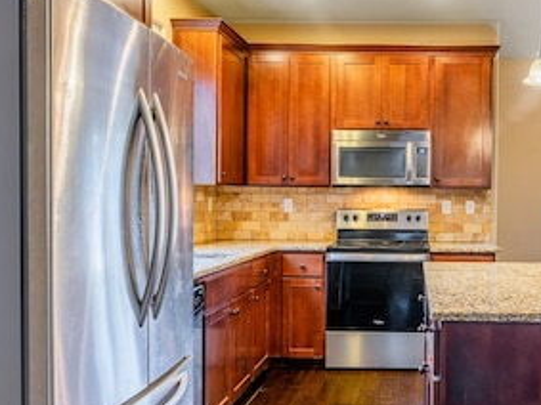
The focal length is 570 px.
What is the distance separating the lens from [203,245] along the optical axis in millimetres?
4402

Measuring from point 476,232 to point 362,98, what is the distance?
1.45m

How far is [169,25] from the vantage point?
4.12m

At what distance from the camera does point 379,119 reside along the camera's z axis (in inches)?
173

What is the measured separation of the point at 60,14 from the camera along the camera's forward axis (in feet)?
4.82

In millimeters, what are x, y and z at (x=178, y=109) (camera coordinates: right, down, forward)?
(-286, -311, 2052)

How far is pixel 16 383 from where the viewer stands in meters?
1.46

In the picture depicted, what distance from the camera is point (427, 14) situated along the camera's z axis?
14.3 feet

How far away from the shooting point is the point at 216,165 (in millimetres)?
4128

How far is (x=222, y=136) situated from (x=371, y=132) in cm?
111

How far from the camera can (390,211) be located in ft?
15.0

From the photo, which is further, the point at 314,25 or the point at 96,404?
the point at 314,25

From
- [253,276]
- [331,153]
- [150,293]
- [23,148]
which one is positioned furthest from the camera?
[331,153]

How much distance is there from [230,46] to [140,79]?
271 cm

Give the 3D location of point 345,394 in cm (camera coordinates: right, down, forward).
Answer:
(49, 123, 361)

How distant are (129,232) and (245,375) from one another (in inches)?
85.4

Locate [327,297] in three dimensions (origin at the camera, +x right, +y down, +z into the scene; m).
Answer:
(0.43, 0.69, 4.16)

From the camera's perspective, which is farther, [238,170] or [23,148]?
[238,170]

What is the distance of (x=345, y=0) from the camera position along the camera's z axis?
4.25 meters

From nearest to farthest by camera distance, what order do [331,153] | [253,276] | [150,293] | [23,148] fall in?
1. [23,148]
2. [150,293]
3. [253,276]
4. [331,153]

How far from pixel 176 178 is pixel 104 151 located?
38 cm

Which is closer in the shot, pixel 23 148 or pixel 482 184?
pixel 23 148

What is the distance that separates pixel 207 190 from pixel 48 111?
330 cm
